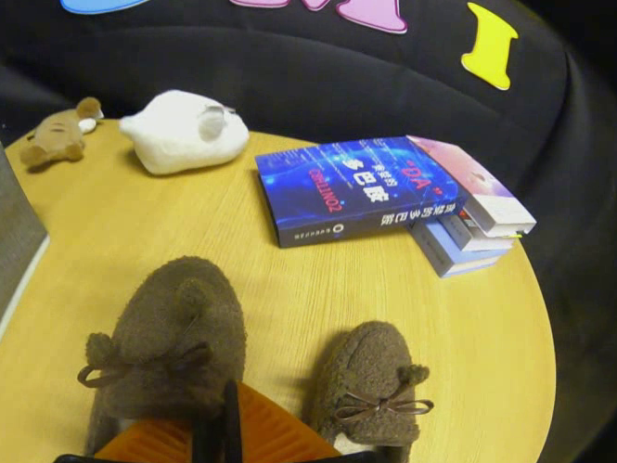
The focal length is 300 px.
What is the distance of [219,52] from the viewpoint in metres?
0.515

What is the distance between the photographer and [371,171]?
410 millimetres

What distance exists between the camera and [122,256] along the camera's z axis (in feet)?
0.975

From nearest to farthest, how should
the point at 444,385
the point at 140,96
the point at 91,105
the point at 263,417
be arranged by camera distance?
the point at 263,417
the point at 444,385
the point at 91,105
the point at 140,96

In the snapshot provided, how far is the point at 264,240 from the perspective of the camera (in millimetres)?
363

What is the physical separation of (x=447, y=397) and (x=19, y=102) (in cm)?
119.0

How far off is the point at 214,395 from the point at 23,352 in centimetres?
24.7

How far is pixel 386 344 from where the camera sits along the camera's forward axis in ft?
0.739

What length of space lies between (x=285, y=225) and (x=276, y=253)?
1.58 inches

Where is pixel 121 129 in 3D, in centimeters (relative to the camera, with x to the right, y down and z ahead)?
(-25.9, -18.4, 36.4)

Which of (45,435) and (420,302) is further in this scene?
(420,302)

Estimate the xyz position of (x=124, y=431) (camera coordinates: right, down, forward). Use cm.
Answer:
(-6.0, 8.3, 7.1)

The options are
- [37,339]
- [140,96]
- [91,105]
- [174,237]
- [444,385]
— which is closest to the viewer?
[37,339]

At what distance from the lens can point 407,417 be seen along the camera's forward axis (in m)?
0.172

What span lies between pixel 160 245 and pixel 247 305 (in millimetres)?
135

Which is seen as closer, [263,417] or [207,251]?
[263,417]

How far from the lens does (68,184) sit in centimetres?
36.9

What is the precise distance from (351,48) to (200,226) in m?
0.512

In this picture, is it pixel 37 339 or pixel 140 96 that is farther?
pixel 140 96

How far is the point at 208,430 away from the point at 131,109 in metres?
0.779

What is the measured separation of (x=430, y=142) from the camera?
1.707 ft

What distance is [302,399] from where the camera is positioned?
22.8 centimetres

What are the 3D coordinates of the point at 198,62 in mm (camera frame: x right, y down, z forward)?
(-198, -424, 529)
